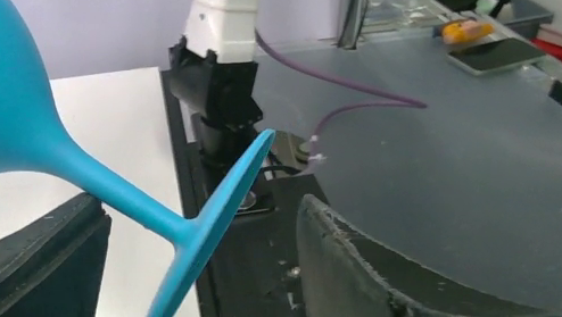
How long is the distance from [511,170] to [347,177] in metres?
0.189

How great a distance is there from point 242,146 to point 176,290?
42.4 centimetres

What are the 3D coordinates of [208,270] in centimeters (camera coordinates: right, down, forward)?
(-7.0, 10.7, 46.6)

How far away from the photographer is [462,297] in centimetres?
7.8

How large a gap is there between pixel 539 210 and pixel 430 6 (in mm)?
525

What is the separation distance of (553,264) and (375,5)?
0.569 metres

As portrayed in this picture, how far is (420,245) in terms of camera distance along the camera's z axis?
503 millimetres

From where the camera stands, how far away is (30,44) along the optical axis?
0.454 ft

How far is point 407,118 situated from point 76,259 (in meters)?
0.611

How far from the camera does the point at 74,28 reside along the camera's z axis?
0.734m

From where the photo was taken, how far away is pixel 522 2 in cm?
272.6

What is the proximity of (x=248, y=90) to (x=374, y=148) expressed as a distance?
0.202 metres

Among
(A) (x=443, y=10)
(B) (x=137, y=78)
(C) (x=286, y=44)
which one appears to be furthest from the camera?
(A) (x=443, y=10)

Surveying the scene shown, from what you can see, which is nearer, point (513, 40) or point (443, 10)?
point (513, 40)

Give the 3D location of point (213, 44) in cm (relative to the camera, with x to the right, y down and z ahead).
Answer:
(-6.5, -10.7, 45.9)

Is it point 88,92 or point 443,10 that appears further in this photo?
point 443,10

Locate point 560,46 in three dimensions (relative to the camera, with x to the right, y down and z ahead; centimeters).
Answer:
(130.4, -53.5, 249.4)

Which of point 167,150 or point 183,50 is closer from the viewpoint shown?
point 183,50

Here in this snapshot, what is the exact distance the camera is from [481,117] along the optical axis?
688mm

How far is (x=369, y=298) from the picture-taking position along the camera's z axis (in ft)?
0.263

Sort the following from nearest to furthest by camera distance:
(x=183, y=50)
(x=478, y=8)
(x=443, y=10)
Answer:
(x=183, y=50) → (x=443, y=10) → (x=478, y=8)

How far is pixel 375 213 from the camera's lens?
536mm

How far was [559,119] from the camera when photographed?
690mm
